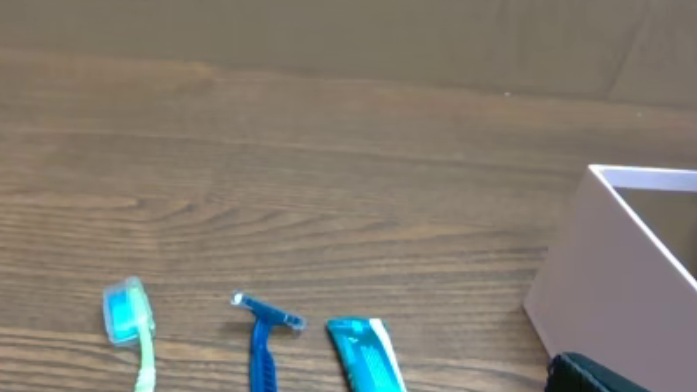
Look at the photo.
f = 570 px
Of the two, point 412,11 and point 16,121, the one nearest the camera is point 16,121.
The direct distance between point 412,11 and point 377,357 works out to 394 mm.
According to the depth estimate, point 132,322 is 286 mm from the camera.
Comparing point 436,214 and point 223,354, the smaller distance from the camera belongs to point 223,354.
